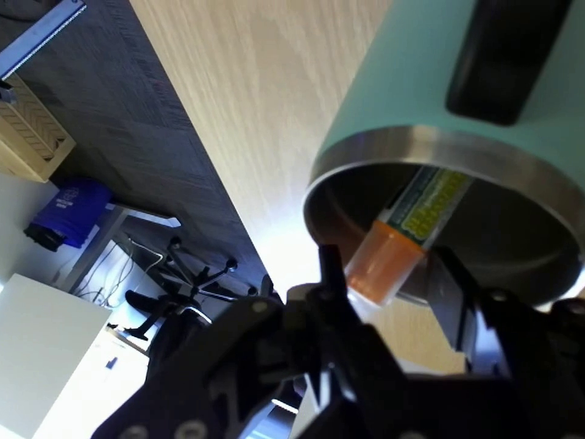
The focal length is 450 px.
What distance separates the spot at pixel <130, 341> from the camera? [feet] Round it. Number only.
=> 8
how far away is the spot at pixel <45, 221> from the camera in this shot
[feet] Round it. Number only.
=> 8
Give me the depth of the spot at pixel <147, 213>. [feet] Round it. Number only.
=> 8
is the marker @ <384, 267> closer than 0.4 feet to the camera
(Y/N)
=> N
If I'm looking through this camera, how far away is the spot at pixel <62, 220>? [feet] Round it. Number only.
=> 8
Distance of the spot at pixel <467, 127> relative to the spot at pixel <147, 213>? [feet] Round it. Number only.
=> 8
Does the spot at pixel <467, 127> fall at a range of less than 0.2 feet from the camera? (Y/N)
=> N
